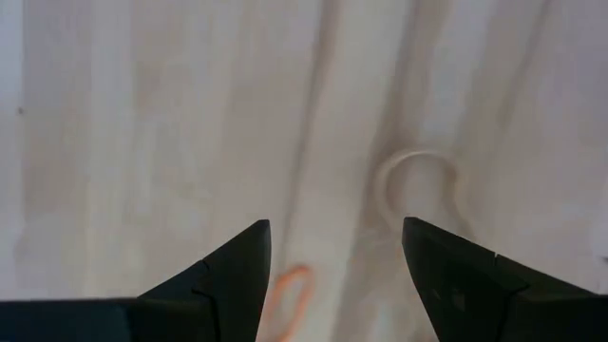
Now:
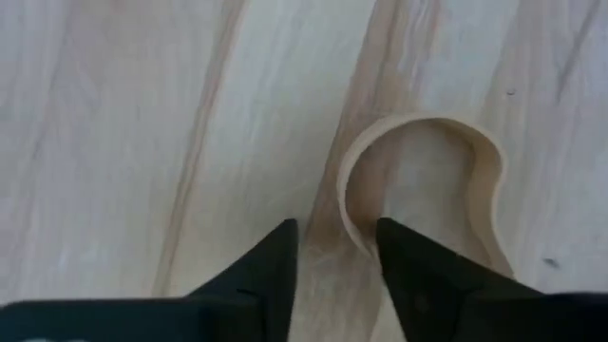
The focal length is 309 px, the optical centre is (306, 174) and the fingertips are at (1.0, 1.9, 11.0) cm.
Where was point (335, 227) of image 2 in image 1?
[375, 213]
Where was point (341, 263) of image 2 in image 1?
[381, 233]
